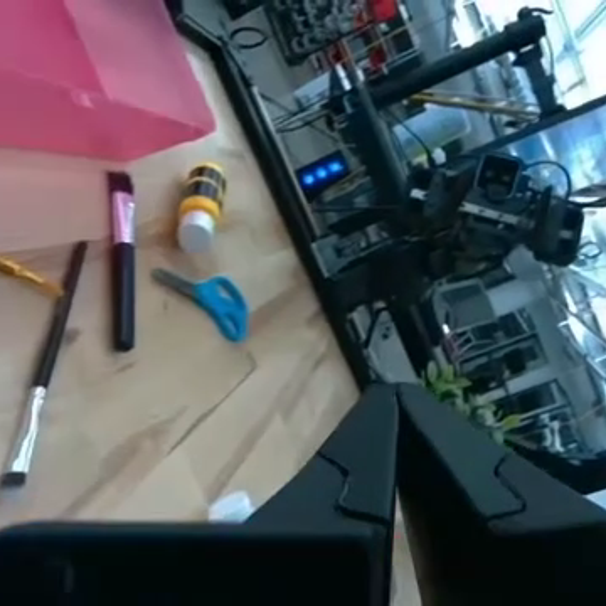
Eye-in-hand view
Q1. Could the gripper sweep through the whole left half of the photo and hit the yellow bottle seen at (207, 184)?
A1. Yes.

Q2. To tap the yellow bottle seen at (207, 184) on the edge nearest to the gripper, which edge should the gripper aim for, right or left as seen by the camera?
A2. Right.

